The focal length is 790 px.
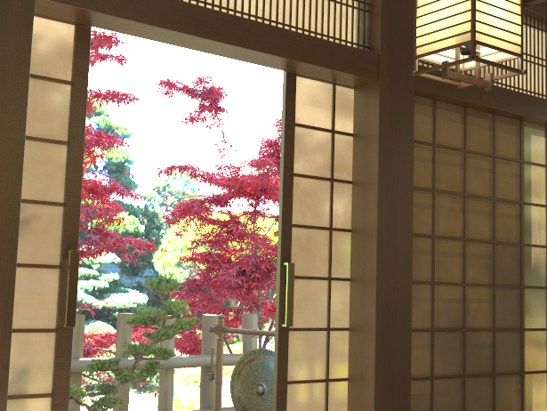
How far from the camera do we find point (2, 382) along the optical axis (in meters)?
2.76

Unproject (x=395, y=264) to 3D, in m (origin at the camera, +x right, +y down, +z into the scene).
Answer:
(0.61, 0.30, 3.97)

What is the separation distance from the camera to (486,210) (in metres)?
4.57

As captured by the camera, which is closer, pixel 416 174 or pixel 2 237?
pixel 2 237

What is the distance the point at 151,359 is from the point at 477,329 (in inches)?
90.0

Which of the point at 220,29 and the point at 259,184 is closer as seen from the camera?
the point at 220,29

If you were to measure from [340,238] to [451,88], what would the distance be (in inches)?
41.8

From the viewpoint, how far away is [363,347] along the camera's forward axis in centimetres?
392

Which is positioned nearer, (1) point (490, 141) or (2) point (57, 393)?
(2) point (57, 393)

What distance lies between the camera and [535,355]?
15.6 feet

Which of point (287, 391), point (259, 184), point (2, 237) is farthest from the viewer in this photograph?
point (259, 184)

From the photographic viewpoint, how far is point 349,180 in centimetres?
410

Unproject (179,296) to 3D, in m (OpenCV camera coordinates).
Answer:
(-0.92, 0.89, 7.65)

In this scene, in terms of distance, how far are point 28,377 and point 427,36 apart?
1950 mm

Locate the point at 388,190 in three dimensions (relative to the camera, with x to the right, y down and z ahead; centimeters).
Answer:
(57, -7, 397)

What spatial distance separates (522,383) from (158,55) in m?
7.05

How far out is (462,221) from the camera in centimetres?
444

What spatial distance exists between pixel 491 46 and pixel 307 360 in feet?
6.84

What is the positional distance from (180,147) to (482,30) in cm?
834

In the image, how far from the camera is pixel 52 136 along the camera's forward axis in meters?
3.14

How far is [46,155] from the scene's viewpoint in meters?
3.12

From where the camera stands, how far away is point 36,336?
10.0 ft

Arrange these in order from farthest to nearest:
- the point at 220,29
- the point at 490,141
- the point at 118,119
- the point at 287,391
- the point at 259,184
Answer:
the point at 118,119
the point at 259,184
the point at 490,141
the point at 287,391
the point at 220,29
